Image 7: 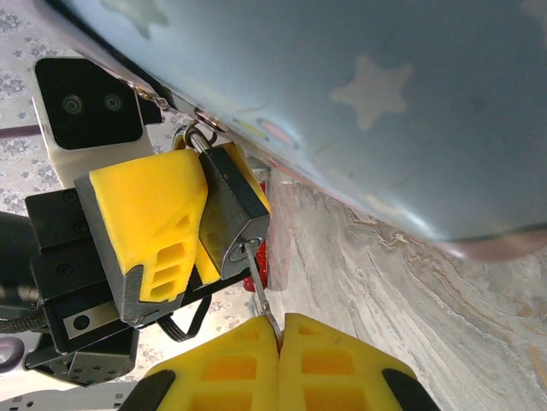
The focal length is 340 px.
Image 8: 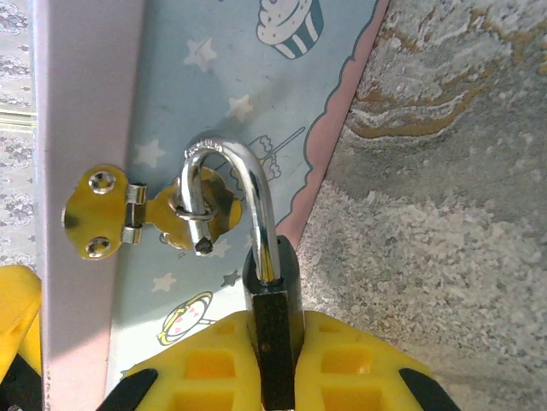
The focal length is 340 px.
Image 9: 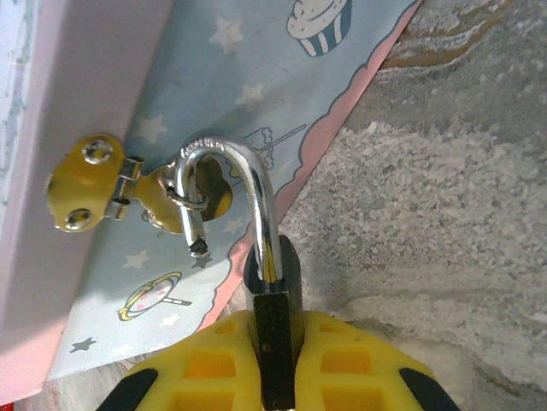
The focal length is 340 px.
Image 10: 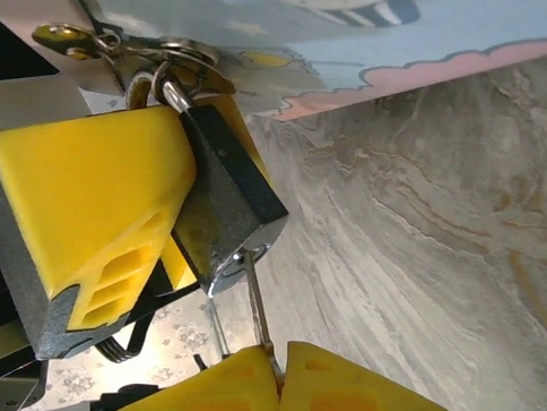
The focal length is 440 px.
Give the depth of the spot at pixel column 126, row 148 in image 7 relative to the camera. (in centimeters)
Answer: I'd say 15.6 cm.
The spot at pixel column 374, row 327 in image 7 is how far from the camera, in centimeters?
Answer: Looks like 20.0 cm.
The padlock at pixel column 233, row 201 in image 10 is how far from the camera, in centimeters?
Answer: Maybe 8.2 cm.
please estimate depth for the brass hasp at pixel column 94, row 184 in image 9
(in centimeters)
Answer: About 6.4 cm from the camera.
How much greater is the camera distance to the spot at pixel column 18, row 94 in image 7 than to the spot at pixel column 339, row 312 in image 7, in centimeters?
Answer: Approximately 37.5 cm.
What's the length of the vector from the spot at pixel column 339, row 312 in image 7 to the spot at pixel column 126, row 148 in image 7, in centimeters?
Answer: ~18.9 cm
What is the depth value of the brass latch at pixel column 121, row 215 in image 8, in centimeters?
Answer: It's about 7.4 cm away.
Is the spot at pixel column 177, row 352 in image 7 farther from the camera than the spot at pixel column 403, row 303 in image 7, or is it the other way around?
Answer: The spot at pixel column 177, row 352 in image 7 is more distant.
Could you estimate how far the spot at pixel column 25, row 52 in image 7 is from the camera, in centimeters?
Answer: Roughly 62.3 cm.
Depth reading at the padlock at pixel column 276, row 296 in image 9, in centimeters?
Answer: That's 7.1 cm.
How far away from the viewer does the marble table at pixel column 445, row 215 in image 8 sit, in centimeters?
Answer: About 7.5 cm.
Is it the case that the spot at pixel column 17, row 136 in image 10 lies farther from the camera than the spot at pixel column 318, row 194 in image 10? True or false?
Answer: False
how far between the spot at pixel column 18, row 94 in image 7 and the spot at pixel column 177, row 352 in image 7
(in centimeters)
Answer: ~61.0 cm
